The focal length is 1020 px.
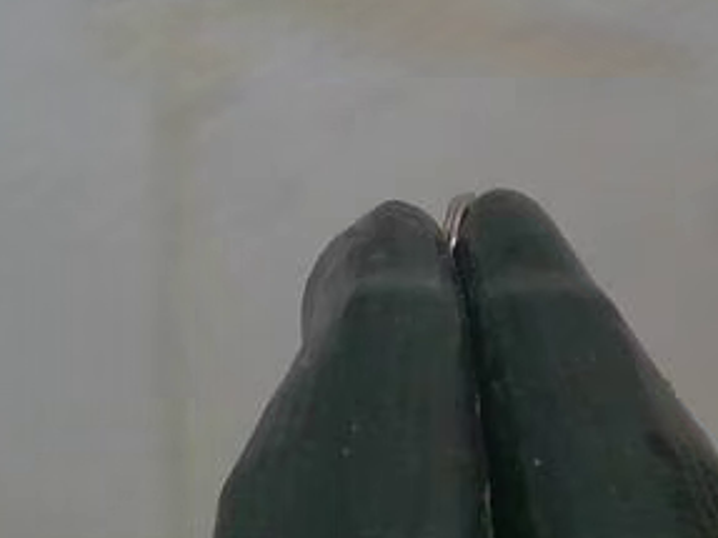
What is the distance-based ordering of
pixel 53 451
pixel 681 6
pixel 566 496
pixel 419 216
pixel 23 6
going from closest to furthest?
pixel 566 496 → pixel 419 216 → pixel 681 6 → pixel 23 6 → pixel 53 451

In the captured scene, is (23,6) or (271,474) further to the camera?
(23,6)

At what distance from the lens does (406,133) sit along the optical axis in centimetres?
33.5

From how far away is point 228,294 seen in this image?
388mm

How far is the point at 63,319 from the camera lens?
1.368 feet

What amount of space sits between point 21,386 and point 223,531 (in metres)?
0.403

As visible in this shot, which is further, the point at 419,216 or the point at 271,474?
the point at 419,216

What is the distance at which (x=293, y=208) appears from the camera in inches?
14.21

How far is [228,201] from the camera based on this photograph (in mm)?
367

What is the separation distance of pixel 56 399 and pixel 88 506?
0.196 feet

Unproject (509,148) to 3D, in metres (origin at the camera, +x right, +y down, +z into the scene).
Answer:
(0.049, -0.040, 0.328)

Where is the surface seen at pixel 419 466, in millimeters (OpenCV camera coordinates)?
(4, 12, 62)

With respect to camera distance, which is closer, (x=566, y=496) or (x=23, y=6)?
(x=566, y=496)

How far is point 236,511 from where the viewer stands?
0.065 metres

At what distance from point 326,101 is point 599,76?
9.0 centimetres

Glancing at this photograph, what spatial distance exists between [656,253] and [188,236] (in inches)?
6.63

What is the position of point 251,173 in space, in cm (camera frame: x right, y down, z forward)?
(-3.8, -3.5, 35.8)

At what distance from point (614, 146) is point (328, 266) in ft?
0.808

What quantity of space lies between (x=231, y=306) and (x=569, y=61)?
0.528 ft

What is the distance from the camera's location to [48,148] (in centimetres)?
37.6

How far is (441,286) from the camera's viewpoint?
3.07 inches

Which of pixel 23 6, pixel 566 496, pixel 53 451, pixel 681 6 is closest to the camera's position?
pixel 566 496

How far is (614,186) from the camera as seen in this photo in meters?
0.325
